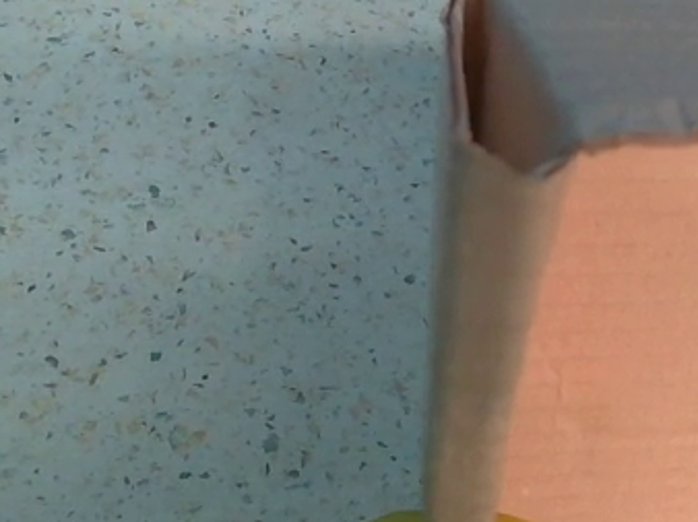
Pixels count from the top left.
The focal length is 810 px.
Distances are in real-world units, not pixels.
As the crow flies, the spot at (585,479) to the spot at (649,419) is 0.013 m.
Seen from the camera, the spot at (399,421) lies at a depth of 0.219 m.
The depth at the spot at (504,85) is 0.060 m.
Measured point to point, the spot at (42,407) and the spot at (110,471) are 0.024 m apart.
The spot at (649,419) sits 0.107 m from the camera.
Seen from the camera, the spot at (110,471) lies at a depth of 0.206 m.
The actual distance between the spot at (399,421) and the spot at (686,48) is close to 0.171 m.
